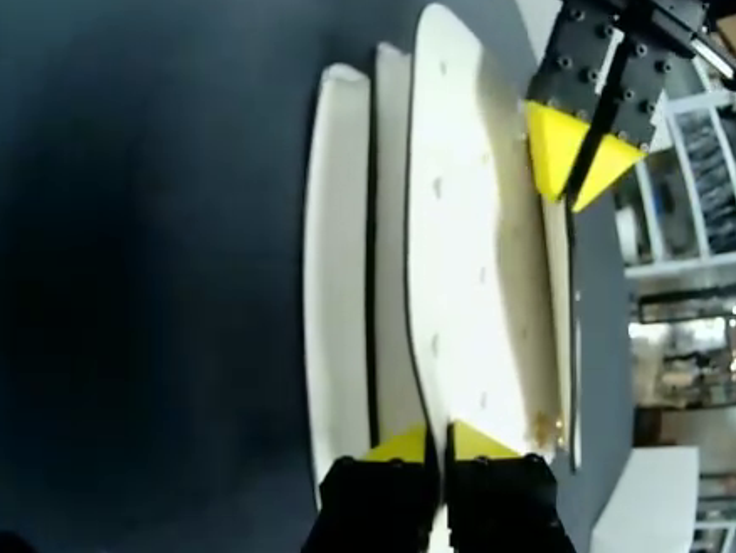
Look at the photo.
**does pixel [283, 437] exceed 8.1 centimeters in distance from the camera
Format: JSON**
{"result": true}

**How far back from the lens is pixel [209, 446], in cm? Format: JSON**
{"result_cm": 10.0}

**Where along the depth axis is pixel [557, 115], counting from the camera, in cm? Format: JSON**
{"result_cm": 11.2}

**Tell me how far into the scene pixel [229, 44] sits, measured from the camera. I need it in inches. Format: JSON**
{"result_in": 4.7}

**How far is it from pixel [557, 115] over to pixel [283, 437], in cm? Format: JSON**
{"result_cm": 15.6}

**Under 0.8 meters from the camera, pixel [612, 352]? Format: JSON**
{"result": true}

